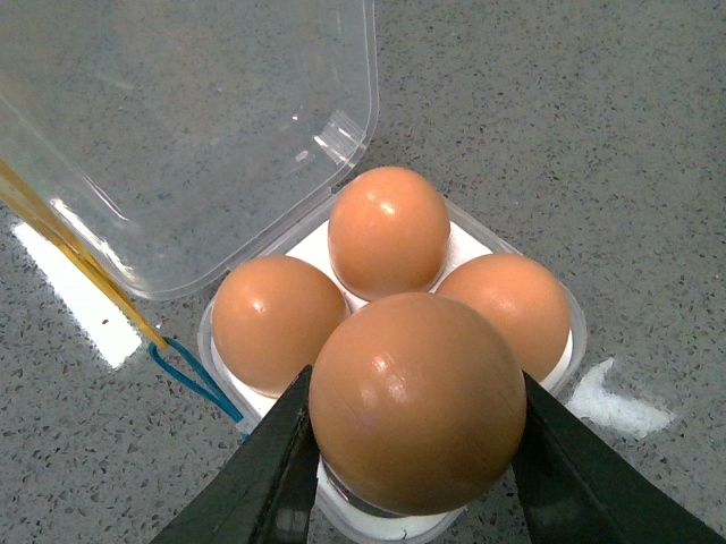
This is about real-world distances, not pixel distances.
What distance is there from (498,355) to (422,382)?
15mm

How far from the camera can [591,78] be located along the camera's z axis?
23.5 cm

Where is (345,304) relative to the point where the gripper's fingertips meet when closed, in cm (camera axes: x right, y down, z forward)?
(-1.3, -1.5, 3.6)

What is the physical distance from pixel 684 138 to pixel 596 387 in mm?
136

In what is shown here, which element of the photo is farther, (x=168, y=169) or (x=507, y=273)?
(x=168, y=169)

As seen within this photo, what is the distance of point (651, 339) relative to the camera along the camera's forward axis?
16.7 centimetres

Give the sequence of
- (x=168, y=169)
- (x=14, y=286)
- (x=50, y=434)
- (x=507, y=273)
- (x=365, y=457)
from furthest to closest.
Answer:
(x=168, y=169) > (x=14, y=286) > (x=50, y=434) > (x=507, y=273) > (x=365, y=457)

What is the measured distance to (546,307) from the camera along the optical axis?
115 mm

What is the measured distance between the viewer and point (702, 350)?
163 mm

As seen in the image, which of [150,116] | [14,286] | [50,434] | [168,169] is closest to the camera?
[50,434]

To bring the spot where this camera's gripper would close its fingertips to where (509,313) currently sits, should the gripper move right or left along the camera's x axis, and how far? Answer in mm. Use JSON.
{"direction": "right", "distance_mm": 30}

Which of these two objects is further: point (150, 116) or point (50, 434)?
point (150, 116)

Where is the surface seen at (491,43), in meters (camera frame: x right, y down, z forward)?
(0.073, -0.133, 0.254)

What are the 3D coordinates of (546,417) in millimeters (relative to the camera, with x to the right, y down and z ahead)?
(32, 25, 79)

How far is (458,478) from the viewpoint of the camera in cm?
7.0

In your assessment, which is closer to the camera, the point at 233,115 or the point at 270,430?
the point at 270,430

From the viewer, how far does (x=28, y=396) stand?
0.172 meters

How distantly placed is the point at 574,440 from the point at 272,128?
212 millimetres

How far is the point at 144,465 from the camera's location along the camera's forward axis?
15.7 centimetres

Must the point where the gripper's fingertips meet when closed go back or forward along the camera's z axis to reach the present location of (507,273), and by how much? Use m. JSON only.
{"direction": "forward", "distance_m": 0.020}

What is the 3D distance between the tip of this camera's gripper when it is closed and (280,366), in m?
0.036

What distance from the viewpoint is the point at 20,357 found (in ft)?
0.592

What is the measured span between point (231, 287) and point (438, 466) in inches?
3.09

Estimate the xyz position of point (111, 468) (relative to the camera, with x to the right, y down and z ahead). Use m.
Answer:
(-0.088, 0.067, 0.157)

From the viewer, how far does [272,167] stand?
0.224 m

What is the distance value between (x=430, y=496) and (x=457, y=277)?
6.9cm

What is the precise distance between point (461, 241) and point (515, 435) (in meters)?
0.084
